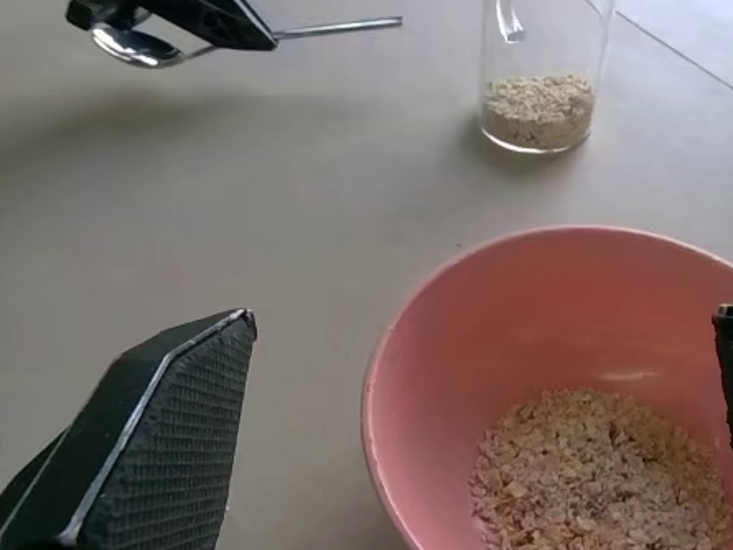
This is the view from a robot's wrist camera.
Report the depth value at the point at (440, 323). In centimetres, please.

20.5 centimetres

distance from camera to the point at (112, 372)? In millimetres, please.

75 millimetres

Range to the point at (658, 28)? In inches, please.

15.4 inches

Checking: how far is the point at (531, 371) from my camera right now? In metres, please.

0.223 metres

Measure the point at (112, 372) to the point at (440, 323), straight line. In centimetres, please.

13.9 centimetres

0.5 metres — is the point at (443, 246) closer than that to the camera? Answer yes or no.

Yes

